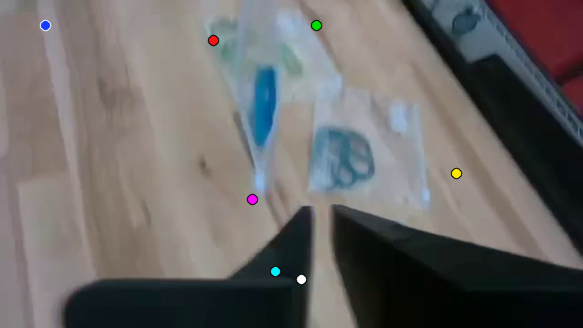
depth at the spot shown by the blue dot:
36.0 cm
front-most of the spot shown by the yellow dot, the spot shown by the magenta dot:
the spot shown by the magenta dot
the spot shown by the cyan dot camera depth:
6.1 cm
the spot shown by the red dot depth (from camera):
39.9 cm
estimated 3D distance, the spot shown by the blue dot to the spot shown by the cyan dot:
46.8 cm
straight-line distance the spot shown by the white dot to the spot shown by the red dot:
39.9 cm
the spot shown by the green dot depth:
45.4 cm
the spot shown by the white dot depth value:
7.0 cm
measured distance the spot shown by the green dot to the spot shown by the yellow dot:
29.9 cm
